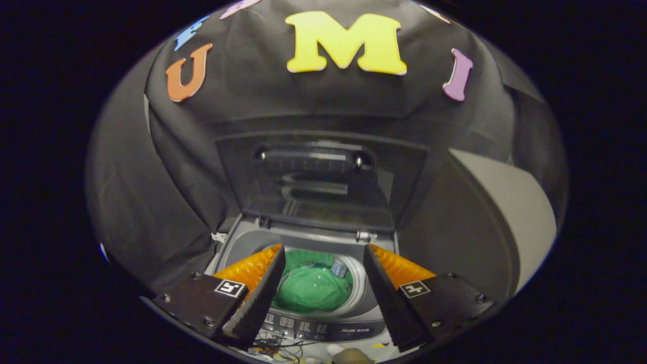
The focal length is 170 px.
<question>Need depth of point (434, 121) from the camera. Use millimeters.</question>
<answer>485 mm</answer>
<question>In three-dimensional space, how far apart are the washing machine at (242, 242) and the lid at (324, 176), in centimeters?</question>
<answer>26.9 cm</answer>
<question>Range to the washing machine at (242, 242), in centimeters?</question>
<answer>34.0 cm</answer>
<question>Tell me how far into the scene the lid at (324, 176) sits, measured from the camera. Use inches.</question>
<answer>10.6 in</answer>
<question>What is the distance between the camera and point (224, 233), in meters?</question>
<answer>1.044 m</answer>
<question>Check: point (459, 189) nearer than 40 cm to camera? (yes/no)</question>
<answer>yes</answer>
